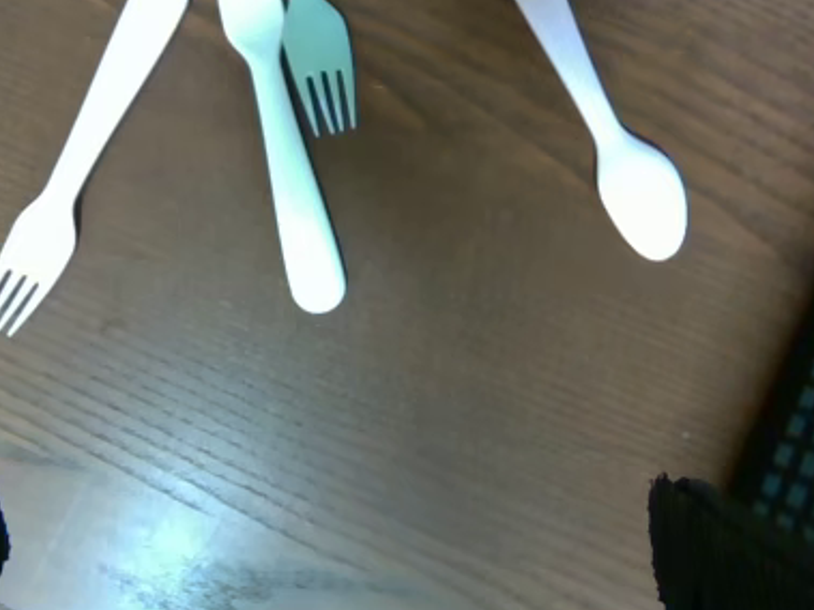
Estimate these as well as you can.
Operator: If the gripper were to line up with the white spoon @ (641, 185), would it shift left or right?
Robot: Right, no doubt.
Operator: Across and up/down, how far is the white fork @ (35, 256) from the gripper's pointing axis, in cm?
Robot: Aligning the claw with the white fork @ (35, 256) in the gripper's frame takes 11.5 cm to the left and 4.8 cm down.
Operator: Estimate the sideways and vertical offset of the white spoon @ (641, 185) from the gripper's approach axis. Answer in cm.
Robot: Go 13.3 cm to the right and 2.3 cm down.
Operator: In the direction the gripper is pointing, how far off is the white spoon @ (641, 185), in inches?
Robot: That'd be 7.9 in.
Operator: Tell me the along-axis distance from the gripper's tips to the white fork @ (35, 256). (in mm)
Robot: That'd be 186 mm.
